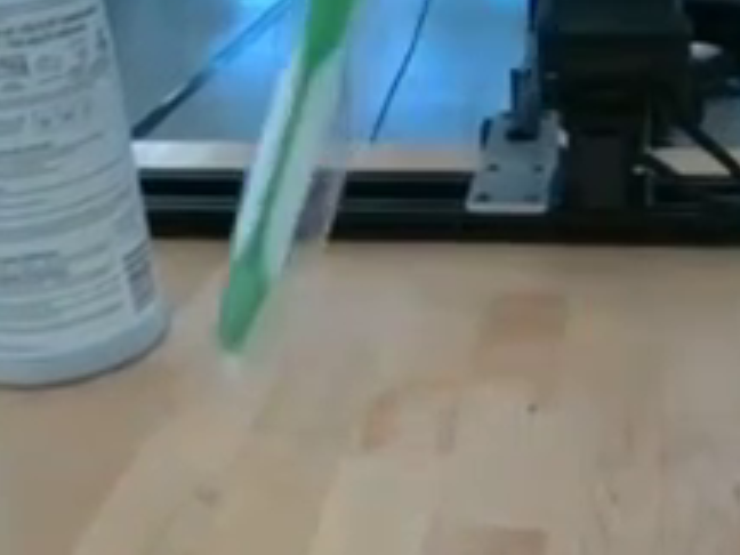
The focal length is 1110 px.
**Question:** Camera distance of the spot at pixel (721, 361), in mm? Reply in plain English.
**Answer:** The spot at pixel (721, 361) lies at roughly 535 millimeters from the camera.

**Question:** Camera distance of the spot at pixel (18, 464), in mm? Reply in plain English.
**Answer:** The spot at pixel (18, 464) lies at roughly 515 millimeters from the camera.

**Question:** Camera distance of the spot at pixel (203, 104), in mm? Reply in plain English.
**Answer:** The spot at pixel (203, 104) lies at roughly 3561 millimeters from the camera.

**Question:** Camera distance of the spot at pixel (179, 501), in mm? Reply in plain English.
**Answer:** The spot at pixel (179, 501) lies at roughly 475 millimeters from the camera.

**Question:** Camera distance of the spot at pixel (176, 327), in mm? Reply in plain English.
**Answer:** The spot at pixel (176, 327) lies at roughly 620 millimeters from the camera.

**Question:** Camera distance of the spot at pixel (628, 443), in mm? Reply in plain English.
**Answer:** The spot at pixel (628, 443) lies at roughly 479 millimeters from the camera.

